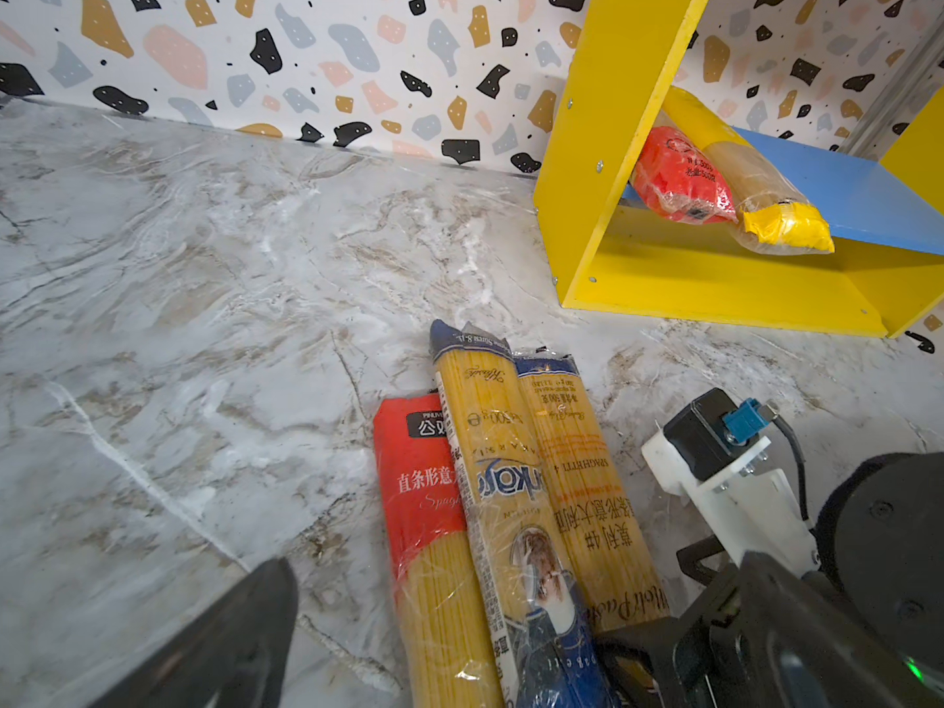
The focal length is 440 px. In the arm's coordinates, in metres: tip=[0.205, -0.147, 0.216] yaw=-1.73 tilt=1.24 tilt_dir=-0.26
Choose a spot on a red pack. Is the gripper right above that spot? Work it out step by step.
Red pack: at (424, 513)
Spot straight below the gripper: below the image
Offset right in the image ≈ -0.009 m
Offset up in the image ≈ 0.090 m
Image right, in the arm's axes = (cos(yaw), sin(yaw)) = (cos(-1.73), sin(-1.73)) = (-0.159, -0.987)
Image up, in the arm's axes = (-sin(yaw), cos(yaw)) = (0.987, -0.159)
Move = offset right × image right + offset up × image up = -0.009 × (-0.159, -0.987) + 0.090 × (0.987, -0.159) = (0.090, -0.005) m
Target = tip + move = (0.205, -0.147) + (0.090, -0.005) = (0.295, -0.152) m
Length of the move = √(0.090² + (-0.005)²) = 0.090 m
Lined up (within 0.02 m)? 0.090 ≥ 0.02, so no
